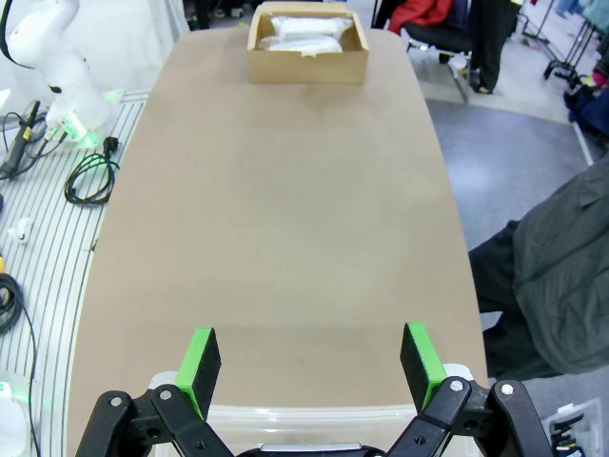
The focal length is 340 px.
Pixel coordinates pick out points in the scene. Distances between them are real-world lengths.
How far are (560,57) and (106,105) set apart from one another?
156.15 inches

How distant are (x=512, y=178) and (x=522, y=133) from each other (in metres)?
0.485

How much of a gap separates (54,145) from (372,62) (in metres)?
0.857

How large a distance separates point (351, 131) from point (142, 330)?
487 millimetres

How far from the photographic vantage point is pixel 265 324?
0.451m

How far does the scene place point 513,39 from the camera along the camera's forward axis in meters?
2.675

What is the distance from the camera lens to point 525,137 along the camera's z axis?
1.942 meters

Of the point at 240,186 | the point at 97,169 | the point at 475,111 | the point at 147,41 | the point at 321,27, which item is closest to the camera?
the point at 240,186

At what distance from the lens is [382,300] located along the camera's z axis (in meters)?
0.468

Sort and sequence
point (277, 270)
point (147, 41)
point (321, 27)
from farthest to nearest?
point (147, 41) > point (321, 27) > point (277, 270)

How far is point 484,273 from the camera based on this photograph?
707 mm

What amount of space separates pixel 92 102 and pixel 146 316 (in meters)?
0.648

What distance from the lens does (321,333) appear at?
0.445 metres

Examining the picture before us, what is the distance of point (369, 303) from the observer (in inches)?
18.39

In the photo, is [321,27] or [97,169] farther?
[97,169]

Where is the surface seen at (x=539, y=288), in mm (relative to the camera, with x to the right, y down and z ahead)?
(424, 92, 524)

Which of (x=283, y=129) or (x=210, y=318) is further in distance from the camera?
(x=283, y=129)

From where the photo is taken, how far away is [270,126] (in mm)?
624

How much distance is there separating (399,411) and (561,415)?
4.171ft

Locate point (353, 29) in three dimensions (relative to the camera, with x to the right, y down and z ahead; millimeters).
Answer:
(111, -467, 681)

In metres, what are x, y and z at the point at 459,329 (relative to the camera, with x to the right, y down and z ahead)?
(0.219, 0.131, 0.447)

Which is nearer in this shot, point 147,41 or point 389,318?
point 389,318

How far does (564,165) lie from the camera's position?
1854mm
